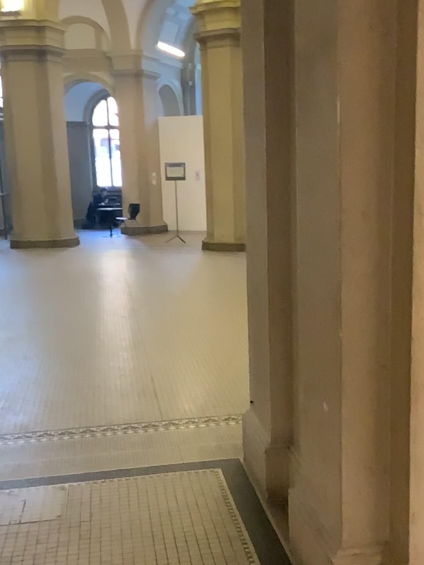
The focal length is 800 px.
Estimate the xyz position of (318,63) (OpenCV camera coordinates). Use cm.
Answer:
(36, -72, 265)

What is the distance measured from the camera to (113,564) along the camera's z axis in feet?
10.3

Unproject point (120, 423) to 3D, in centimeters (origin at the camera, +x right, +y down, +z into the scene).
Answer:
(-55, 85, 484)

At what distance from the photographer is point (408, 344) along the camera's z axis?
2.40 meters

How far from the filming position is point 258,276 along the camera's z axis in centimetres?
370

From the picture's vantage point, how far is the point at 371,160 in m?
2.51

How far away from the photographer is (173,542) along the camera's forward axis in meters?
3.32

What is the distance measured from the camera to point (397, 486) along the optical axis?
2598 mm

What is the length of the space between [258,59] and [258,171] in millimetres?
482

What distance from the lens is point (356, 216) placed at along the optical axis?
255cm

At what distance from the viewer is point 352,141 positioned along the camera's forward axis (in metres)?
2.53

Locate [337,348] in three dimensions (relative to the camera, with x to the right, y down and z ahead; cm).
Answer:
(42, 22, 265)

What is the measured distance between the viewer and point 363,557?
261cm

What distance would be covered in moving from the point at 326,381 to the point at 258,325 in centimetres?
100
